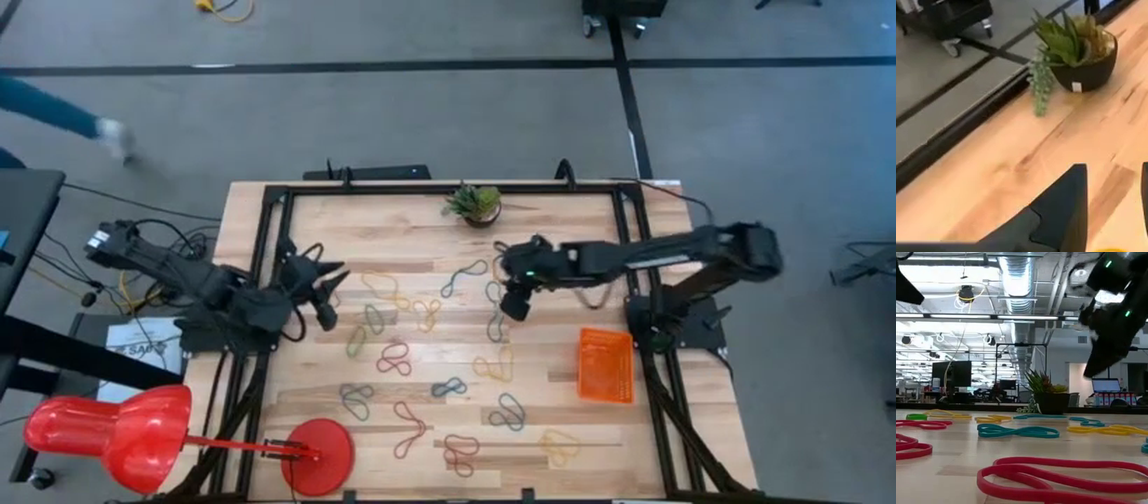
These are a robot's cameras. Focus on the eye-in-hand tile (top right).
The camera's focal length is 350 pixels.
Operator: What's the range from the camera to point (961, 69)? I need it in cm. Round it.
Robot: Maybe 234 cm.
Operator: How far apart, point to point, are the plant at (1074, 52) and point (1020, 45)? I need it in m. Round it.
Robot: My estimate is 2.05 m.
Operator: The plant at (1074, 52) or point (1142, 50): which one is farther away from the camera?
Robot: Point (1142, 50) is deeper.
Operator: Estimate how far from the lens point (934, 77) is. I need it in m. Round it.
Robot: It's 2.34 m away.
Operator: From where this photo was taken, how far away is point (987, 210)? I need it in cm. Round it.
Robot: Roughly 38 cm.
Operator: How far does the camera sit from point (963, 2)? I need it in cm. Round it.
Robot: That's 262 cm.
